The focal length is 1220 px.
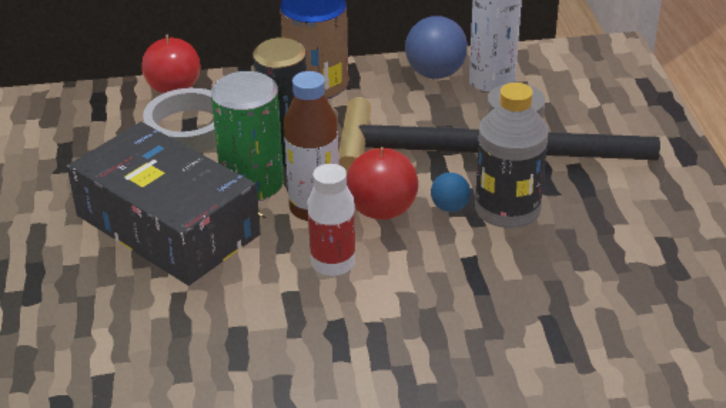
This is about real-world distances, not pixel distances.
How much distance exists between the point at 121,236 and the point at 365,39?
77.8 centimetres

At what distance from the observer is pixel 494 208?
1198 millimetres

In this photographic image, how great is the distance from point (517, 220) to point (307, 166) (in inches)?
8.40

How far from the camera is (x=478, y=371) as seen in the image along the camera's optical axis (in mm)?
1058

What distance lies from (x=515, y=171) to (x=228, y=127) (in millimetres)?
281

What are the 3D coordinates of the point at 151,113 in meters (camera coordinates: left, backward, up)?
(0.232, -1.331, 0.100)

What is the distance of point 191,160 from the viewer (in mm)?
1193

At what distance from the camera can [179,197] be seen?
1.147 metres

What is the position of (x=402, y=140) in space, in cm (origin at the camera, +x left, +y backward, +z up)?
(-4.2, -129.5, 6.8)

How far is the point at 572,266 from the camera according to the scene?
1163 mm

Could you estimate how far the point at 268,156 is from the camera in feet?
3.982

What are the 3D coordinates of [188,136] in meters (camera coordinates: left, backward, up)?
(0.186, -1.296, 0.073)

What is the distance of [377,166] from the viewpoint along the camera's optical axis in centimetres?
118.2

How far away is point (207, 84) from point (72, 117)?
161 mm

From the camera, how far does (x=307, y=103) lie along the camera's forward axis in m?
1.145

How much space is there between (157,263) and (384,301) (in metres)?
0.223

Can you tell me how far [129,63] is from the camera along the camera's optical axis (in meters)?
1.835
